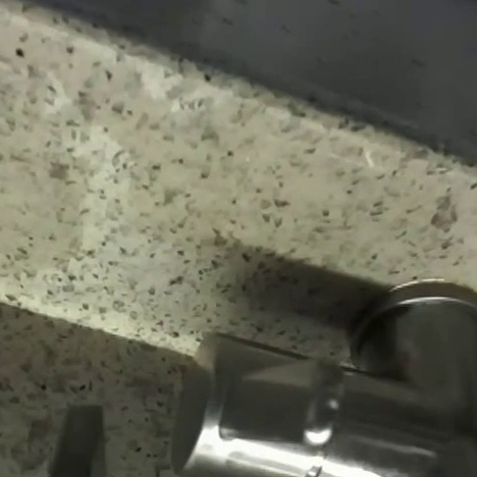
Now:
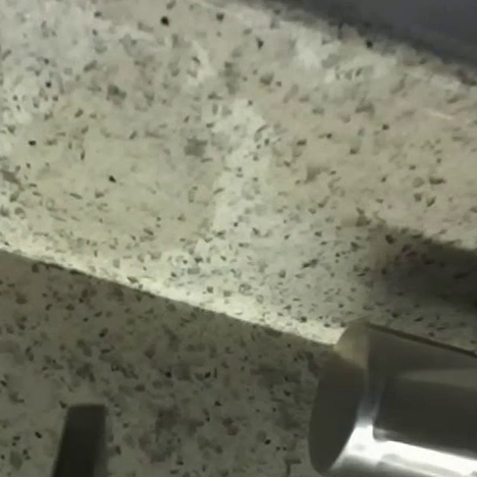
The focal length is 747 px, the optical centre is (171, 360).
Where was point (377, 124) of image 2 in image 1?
[222, 151]
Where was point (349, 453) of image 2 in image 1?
[198, 452]
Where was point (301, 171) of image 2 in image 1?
[159, 194]
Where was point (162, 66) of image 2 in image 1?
[21, 94]
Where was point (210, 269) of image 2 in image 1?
[84, 287]
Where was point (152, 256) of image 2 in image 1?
[28, 274]
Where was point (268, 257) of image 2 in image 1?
[137, 275]
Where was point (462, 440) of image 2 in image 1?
[299, 438]
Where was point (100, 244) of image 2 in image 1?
out of view
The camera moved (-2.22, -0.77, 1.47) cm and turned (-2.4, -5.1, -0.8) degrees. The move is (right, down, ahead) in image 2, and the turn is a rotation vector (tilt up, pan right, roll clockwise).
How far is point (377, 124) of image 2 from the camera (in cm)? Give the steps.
In image 1: (222, 151)
Lens distortion: small
Without the rotation = (222, 151) rotated by (2.4, 5.1, 0.8) degrees = (294, 116)
Parallax in x = 294 - 377 = -83 px
Pixels from centre = 294 - 171 = 123 px
Depth = (focal length * move right - pixels from centre * move ahead) / parallax = (747 * (-2.22) - 123 * 1.47) / (-83) = (-1658.34 - 180.81) / (-83) = -1839.15 / (-83) = 22.2 cm
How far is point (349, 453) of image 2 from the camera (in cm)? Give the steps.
In image 1: (198, 452)
Lens distortion: small
Without the rotation = (198, 452) rotated by (2.4, 5.1, 0.8) degrees = (264, 422)
Parallax in x = 264 - 349 = -85 px
Pixels from centre = 264 - 171 = 93 px
Depth = (focal length * move right - pixels from centre * move ahead) / parallax = (747 * (-2.22) - 93 * 1.47) / (-85) = (-1658.34 - 136.71) / (-85) = -1795.05 / (-85) = 21.1 cm
